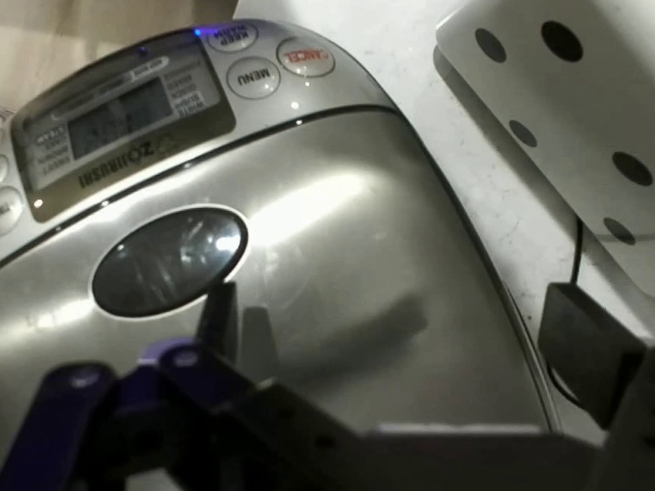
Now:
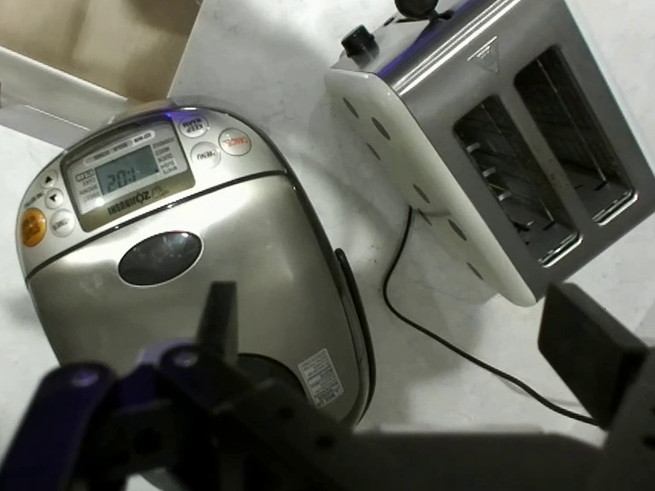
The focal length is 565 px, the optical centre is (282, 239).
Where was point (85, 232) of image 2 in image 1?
[39, 223]
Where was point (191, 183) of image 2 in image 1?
[228, 124]
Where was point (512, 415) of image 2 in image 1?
out of view
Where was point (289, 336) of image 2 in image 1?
[430, 420]
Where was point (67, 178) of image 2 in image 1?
[20, 140]
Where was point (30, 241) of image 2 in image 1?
out of view
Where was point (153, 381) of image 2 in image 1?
on the gripper
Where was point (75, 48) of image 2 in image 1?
hidden
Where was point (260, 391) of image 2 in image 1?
on the gripper
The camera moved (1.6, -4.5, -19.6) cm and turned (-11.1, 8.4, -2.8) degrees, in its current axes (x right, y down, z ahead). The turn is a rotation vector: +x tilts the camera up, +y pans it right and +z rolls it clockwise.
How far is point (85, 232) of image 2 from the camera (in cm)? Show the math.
Same point in image 1: (39, 223)
Lens distortion: small
Corrected for the turn = (39, 223) rotated by (11.1, -8.4, 2.8) degrees = (-71, 90)
Disparity in x = -71 - 85 = -156 px
Pixels from centre = -71 - 282 = -353 px
Depth = (focal length × move right - pixels from centre × move ahead) / disparity = (565 × 1.6 - (-353) × (-19.6)) / (-156) = (904 - 6918.8) / (-156) = -6014.8 / (-156) = 38.6 cm
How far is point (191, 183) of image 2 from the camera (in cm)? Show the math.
Same point in image 1: (228, 124)
Lens distortion: small
Corrected for the turn = (228, 124) rotated by (11.1, -8.4, 2.8) degrees = (145, -6)
Disparity in y = -6 - 183 = -189 px
Pixels from centre = -6 - 239 = -245 px
Depth = (focal length × move down - pixels from centre × move ahead) / disparity = (565 × (-4.5) - (-245) × (-19.6)) / (-189) = (-2542.5 - 4802) / (-189) = -7344.5 / (-189) = 38.9 cm
